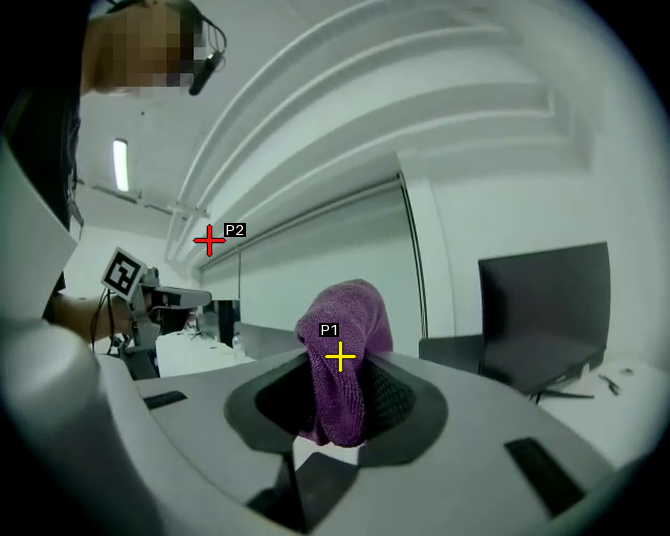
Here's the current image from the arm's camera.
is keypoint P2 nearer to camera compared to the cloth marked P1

Nope.

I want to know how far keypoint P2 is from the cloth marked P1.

2398mm.

